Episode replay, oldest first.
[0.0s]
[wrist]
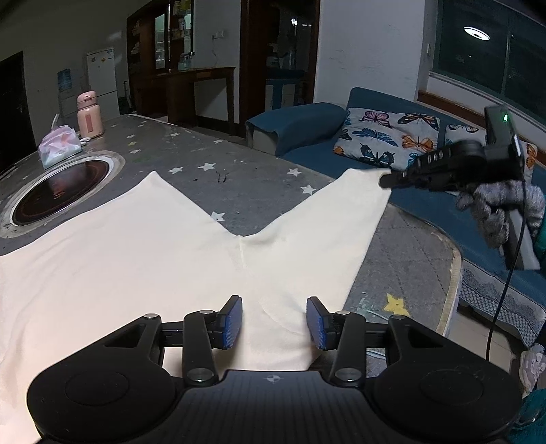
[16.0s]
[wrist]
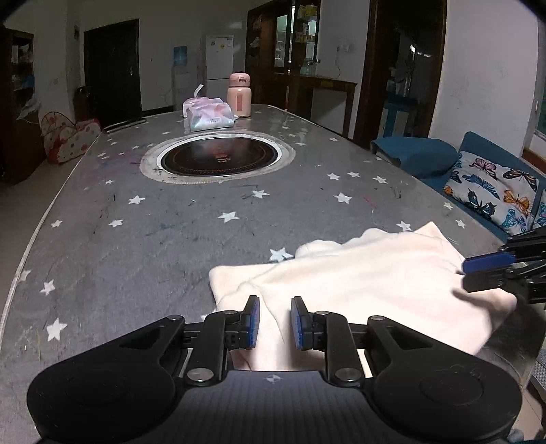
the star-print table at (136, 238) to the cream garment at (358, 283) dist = 24 cm.
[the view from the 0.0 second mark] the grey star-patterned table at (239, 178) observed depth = 36 cm.
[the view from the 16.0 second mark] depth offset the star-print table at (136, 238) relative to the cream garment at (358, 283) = 7 cm.
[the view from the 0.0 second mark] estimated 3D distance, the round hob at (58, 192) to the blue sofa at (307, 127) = 120 cm.
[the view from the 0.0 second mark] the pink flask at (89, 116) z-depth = 54 cm.
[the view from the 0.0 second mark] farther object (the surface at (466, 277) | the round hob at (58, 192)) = The surface at (466, 277).
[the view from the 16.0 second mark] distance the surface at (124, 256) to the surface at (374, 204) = 34 cm.
